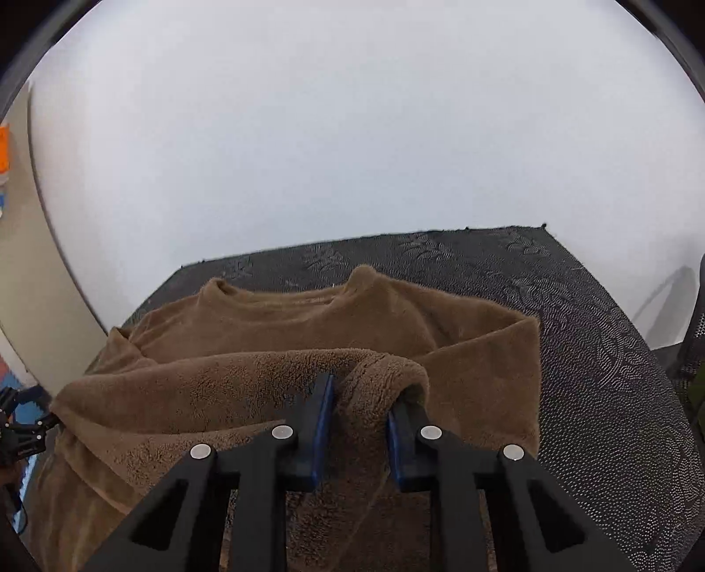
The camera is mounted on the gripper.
Query: does the brown fleece sweater at (x=309, y=317) sit closer to the lens than the spot at pixel (x=404, y=407) does
Result: no
Query: Is the spot at pixel (x=347, y=205) set back farther from the camera than the spot at pixel (x=402, y=445)?
Result: yes
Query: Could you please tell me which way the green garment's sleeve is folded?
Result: The garment is brown, not green.
Query: I'd like the distance from the camera to the white wall at (x=353, y=132). Report lengths in centimetres. No need to be exact. Just the number.
Result: 33
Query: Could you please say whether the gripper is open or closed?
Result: The gripper is open, with a gap between its two fingers.
Query: Please tell me whether the spot at pixel (x=516, y=172) or the spot at pixel (x=245, y=326) is farther from the camera.
Result: spot at pixel (x=516, y=172)
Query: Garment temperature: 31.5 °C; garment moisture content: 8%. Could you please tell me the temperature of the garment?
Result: The garment's temperature is 31.5 °C.
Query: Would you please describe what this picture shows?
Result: A dark two-fingered gripper is at a brown fleece top laid out on a dark patterned surface, with a plain white wall behind it.
